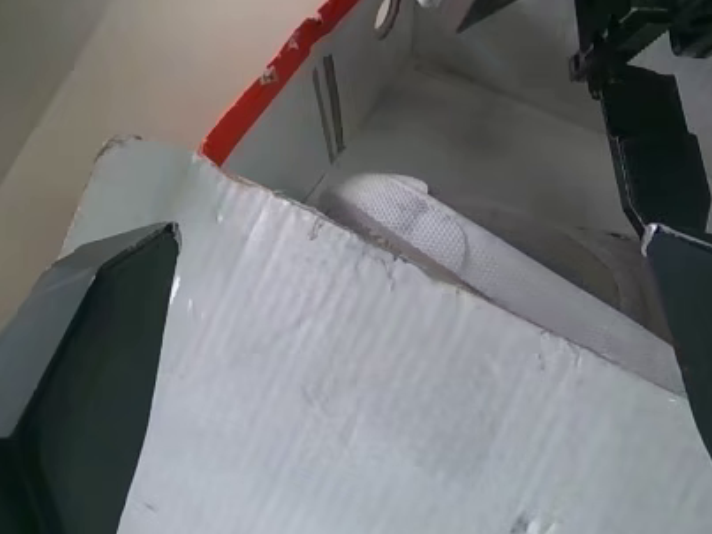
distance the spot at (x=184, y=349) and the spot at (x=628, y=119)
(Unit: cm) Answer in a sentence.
A straight line from the spot at (x=184, y=349) to the spot at (x=628, y=119) would be 14.8 centimeters long.
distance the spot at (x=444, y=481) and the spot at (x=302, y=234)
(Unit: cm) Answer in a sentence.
A straight line from the spot at (x=444, y=481) to the spot at (x=302, y=234) would be 7.5 centimeters long.
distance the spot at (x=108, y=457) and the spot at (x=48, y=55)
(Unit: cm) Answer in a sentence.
A straight line from the spot at (x=108, y=457) to the spot at (x=48, y=55) would be 31.6 centimeters long.
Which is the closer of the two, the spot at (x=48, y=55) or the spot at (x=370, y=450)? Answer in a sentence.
Out of the spot at (x=48, y=55) and the spot at (x=370, y=450), closest to the camera is the spot at (x=370, y=450).
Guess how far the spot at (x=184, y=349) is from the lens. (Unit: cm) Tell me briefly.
The depth at the spot at (x=184, y=349) is 19.7 centimeters.
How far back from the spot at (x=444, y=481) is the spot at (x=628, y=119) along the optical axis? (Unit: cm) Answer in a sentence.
Depth-wise, the spot at (x=628, y=119) exceeds the spot at (x=444, y=481) by 2.9 centimeters.
